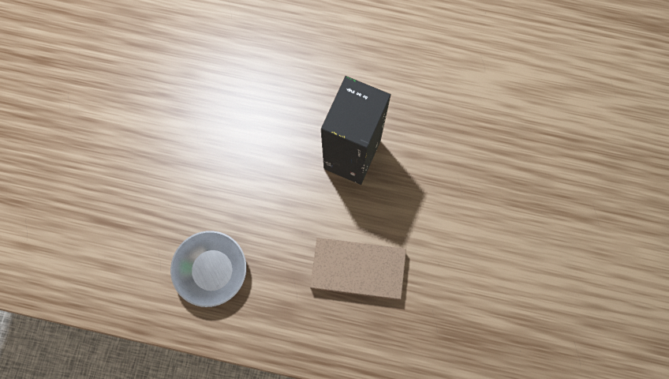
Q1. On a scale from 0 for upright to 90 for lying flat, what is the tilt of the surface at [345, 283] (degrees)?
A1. 90

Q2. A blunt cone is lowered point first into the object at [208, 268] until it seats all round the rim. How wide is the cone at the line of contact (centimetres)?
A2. 9.2

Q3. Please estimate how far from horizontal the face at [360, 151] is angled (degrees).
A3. 90

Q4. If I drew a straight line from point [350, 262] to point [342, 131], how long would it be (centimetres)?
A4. 19.7

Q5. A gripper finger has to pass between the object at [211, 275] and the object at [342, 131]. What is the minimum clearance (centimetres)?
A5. 15.1

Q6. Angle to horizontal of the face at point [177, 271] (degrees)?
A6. 55

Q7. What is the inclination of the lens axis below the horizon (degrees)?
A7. 77

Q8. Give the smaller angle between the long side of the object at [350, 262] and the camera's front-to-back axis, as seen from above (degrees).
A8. 82

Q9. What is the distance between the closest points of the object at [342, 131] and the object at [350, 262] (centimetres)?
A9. 8.1

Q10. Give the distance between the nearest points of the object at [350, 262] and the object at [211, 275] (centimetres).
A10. 8.3

